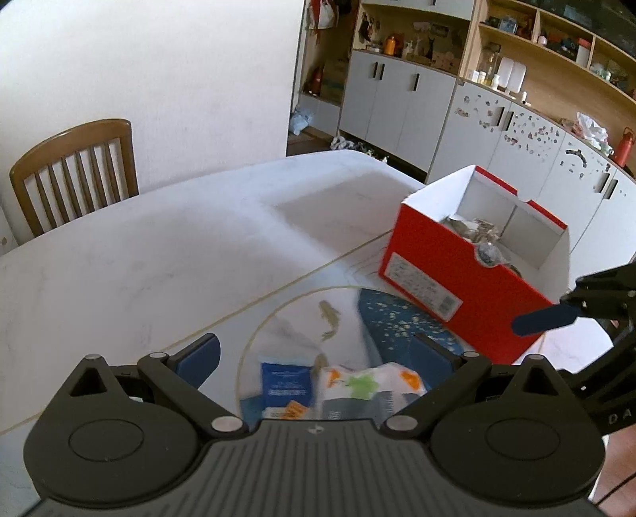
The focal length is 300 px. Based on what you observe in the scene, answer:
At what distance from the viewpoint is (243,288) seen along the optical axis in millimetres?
330

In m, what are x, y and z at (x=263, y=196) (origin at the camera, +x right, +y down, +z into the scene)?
(-0.085, -0.115, 0.472)

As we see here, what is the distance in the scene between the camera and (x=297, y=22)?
36.52 inches

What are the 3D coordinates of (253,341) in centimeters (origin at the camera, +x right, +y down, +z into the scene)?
(-6.2, 7.3, 28.2)

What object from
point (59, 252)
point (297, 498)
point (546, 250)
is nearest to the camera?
point (297, 498)

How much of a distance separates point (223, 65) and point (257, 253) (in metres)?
0.93

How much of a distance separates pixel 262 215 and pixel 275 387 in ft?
0.88

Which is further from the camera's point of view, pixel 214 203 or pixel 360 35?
pixel 360 35

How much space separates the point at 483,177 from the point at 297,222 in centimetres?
34.1

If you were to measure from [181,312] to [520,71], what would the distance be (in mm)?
2350

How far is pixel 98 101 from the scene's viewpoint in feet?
2.15

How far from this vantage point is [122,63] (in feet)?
2.08

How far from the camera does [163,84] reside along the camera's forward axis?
787 millimetres

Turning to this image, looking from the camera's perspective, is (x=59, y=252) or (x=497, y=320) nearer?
(x=497, y=320)

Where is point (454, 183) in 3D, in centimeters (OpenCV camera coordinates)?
(21.5, -12.9, 41.5)

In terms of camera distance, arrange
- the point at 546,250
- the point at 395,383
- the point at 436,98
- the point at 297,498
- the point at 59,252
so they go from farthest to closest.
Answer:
the point at 436,98, the point at 546,250, the point at 59,252, the point at 395,383, the point at 297,498

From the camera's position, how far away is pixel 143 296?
11.64 inches

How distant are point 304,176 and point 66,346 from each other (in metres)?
0.47

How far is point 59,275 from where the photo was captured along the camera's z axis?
0.945 feet

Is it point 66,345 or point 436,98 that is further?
point 436,98

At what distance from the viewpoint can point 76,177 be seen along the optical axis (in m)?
0.72

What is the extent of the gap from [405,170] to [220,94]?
168.2 cm

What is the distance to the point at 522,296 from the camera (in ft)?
0.78
